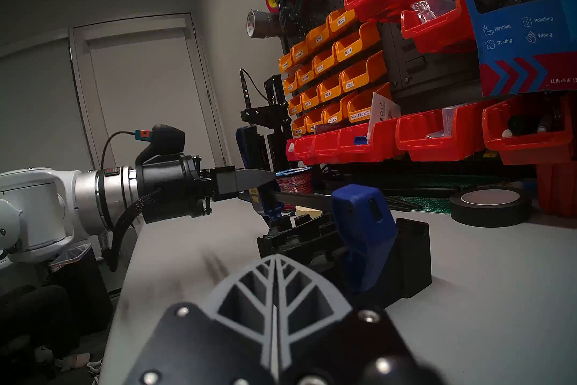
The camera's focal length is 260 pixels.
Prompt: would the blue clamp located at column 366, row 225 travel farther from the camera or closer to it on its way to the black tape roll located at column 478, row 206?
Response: farther

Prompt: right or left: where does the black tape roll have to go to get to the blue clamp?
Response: left

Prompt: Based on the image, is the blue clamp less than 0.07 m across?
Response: yes

